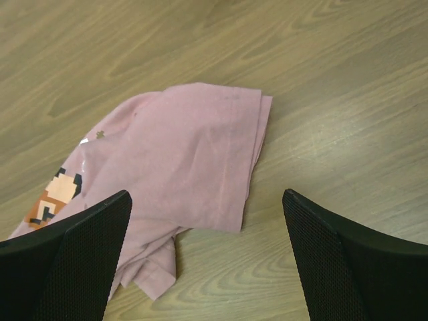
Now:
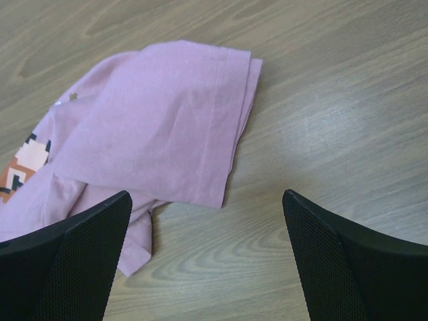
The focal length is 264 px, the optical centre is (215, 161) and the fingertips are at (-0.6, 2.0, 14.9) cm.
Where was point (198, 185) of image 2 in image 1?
[218, 212]
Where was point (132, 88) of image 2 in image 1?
[155, 126]
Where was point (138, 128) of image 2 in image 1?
[162, 162]
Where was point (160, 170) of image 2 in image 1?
[183, 199]
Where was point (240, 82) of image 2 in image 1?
[253, 117]
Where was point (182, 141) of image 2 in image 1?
[202, 172]
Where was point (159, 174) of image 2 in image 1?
[182, 203]
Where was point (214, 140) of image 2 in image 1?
[231, 170]
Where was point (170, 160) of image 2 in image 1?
[192, 190]
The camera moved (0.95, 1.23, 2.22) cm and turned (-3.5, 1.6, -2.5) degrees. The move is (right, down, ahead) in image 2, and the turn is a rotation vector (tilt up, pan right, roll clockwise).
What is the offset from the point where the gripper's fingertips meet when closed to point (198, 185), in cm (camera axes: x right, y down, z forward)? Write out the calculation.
Same point in image 1: (218, 212)
Lens distortion: small
With the camera's turn undone = (218, 212) rotated by (3.5, -1.6, 2.5) degrees = (209, 195)
Parallax in x = 209 - 198 = 11 px
Pixels from centre = 209 - 215 = -6 px
Depth = (focal length * move right - pixels from centre * move ahead) / parallax = (264 * 0.95 - (-6) * 2.22) / 11 = (250.8 - (-13.32)) / 11 = 264.12 / 11 = 24.0 cm
Right of the camera = (x - centre x) * depth / focal length = (198 - 215) * 24.0 / 264 = -1.5 cm
Down from the camera = (y - centre y) * depth / focal length = (185 - 161) * 24.0 / 264 = 2.2 cm
Offset = (right, down, depth) - fingertips = (-1.5, 2.2, 24.0) - (-0.6, 2.0, 14.9) = (-0.9, 0.2, 9.1) cm
Between the fingers? no
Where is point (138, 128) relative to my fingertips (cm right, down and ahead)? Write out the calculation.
Same point in image 1: (162, 162)
Lens distortion: small
With the camera's turn undone = (162, 162) rotated by (3.5, -1.6, 2.5) degrees = (155, 143)
Parallax in x = 155 - 138 = 17 px
Pixels from centre = 155 - 215 = -60 px
Depth = (focal length * move right - pixels from centre * move ahead) / parallax = (264 * 0.95 - (-60) * 2.22) / 17 = (250.8 - (-133.2)) / 17 = 384 / 17 = 22.6 cm
Right of the camera = (x - centre x) * depth / focal length = (138 - 215) * 22.6 / 264 = -6.6 cm
Down from the camera = (y - centre y) * depth / focal length = (128 - 161) * 22.6 / 264 = -2.8 cm
Offset = (right, down, depth) - fingertips = (-6.6, -2.8, 22.6) - (-0.6, 2.0, 14.9) = (-6.0, -4.8, 7.7) cm
Between the fingers? no
